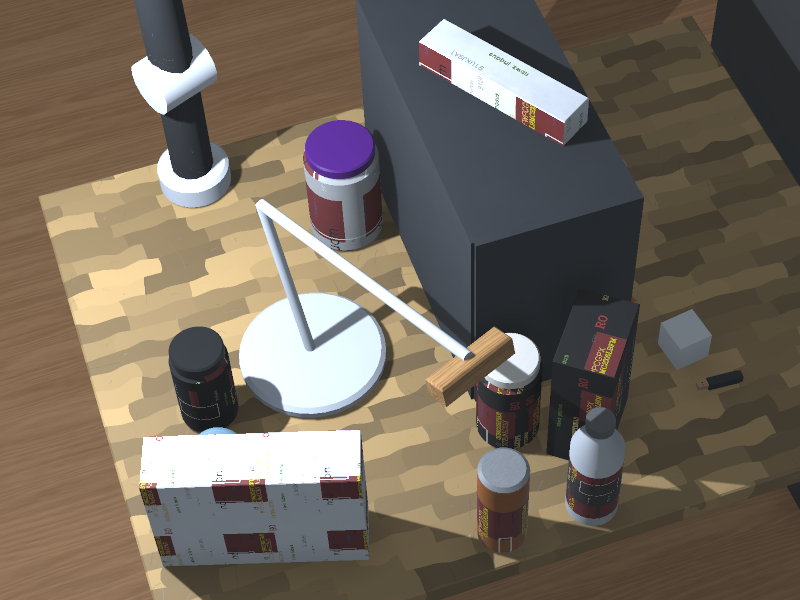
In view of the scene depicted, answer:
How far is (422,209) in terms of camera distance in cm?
189.9

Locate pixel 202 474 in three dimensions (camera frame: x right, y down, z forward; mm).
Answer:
(-194, 172, 1702)

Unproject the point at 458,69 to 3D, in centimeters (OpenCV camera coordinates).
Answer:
(6.1, -24.1, 181.2)

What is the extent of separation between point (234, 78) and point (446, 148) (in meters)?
1.374

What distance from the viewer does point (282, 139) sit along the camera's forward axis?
2177 millimetres

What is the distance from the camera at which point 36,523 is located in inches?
101.18

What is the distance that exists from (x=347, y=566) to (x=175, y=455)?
234mm

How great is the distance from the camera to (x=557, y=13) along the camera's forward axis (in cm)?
316.2

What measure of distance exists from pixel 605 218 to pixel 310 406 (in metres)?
0.406

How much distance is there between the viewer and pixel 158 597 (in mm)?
1806

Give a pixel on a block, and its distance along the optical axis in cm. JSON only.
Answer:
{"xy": [684, 339], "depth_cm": 192.6}

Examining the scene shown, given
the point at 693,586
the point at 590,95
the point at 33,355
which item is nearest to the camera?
the point at 590,95

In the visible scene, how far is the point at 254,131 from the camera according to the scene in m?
3.016

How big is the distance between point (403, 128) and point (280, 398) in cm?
33.0

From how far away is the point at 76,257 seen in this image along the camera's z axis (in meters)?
2.076

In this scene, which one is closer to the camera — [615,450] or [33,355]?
[615,450]

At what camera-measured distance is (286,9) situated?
3192 mm
